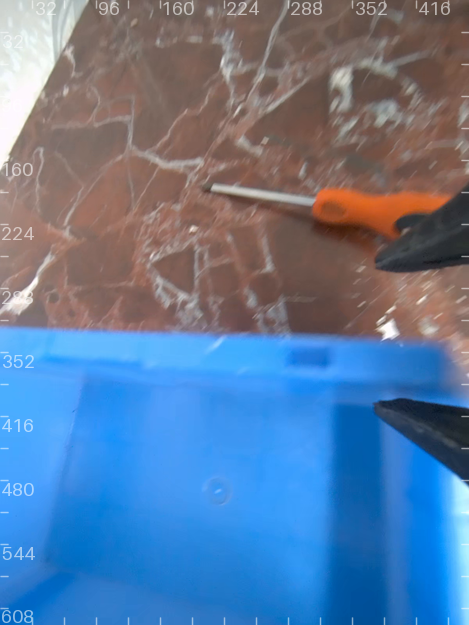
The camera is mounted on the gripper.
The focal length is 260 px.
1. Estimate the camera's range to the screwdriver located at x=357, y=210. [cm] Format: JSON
{"value_cm": 19}
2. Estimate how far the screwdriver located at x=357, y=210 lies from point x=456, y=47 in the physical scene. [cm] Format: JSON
{"value_cm": 19}
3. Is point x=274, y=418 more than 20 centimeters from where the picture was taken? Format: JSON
{"value": false}
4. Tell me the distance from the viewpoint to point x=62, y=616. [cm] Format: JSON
{"value_cm": 13}
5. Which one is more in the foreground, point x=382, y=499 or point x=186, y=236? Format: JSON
{"value": "point x=382, y=499"}
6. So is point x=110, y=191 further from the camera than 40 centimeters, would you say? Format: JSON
{"value": false}
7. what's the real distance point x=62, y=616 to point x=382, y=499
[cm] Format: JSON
{"value_cm": 18}
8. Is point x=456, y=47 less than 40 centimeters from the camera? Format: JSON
{"value": true}
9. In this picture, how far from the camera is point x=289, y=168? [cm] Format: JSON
{"value_cm": 24}
